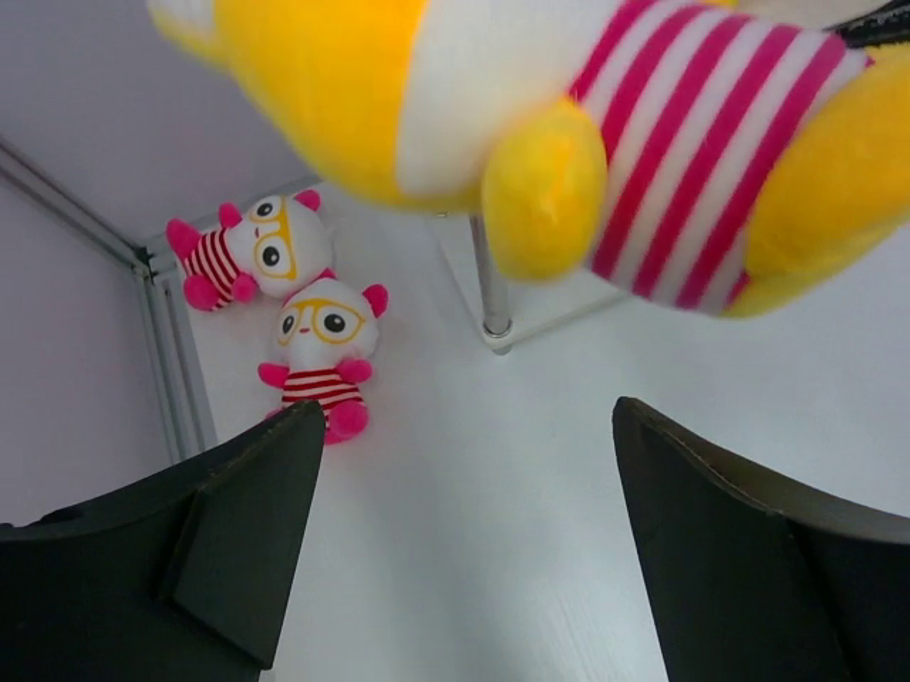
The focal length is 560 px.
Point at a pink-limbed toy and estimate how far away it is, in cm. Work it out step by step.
Location: (273, 249)
Opposite edges: (183, 263), (330, 237)
Span in pixels = sqrt((330 - 183)^2 + (263 - 237)^2) = 149 px
Actual span ≈ 17.5 cm
Depth = focal length * actual span / span in pixels = 560 * 17.5 / 149 = 65.8 cm
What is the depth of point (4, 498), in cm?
42.7
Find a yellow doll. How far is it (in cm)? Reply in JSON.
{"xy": [700, 152], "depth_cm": 11.7}
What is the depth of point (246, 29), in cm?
13.3
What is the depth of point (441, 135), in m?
0.127
